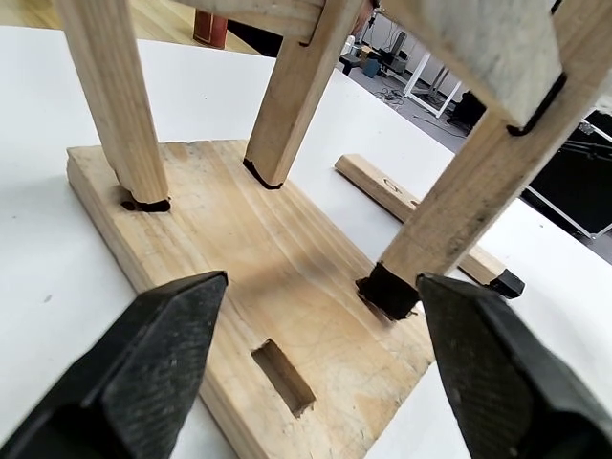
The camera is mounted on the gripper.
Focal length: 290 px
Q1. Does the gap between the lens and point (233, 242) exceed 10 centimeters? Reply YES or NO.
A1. YES

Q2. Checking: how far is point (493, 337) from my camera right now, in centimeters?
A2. 5.9 centimeters

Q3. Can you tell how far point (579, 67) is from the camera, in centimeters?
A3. 10.3 centimeters

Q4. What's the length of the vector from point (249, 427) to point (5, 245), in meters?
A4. 0.162 meters

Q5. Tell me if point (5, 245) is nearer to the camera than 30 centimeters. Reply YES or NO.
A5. YES

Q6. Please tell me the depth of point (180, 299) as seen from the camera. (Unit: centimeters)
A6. 7.0 centimeters

